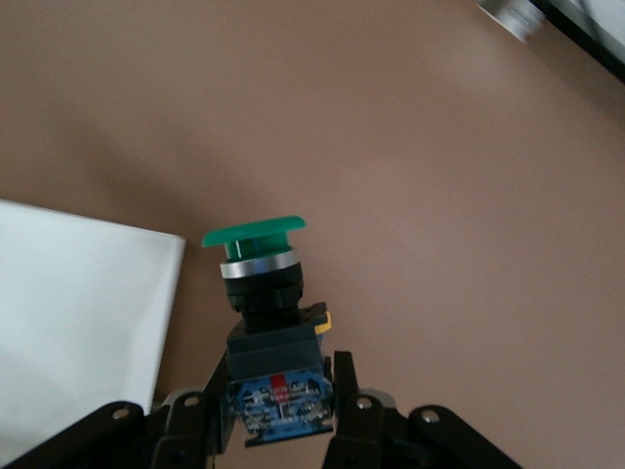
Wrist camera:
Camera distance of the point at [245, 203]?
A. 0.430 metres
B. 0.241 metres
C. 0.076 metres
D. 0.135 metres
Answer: A
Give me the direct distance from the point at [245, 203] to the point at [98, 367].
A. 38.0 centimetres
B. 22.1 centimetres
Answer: B
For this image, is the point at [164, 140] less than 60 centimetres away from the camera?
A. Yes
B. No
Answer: A
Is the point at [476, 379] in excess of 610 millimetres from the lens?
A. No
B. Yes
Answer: A
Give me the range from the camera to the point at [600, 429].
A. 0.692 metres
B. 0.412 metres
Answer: B
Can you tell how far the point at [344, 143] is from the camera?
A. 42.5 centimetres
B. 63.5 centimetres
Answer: A
